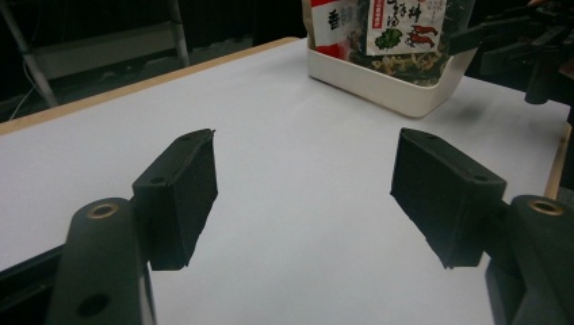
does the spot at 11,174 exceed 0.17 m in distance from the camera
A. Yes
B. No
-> A.
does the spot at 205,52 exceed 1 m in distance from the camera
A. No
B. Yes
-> B.
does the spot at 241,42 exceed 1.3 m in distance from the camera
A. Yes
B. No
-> A.
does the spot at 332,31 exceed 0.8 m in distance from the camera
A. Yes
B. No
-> B.
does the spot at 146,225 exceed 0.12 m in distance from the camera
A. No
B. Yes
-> A.
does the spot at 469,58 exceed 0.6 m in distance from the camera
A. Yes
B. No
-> B.
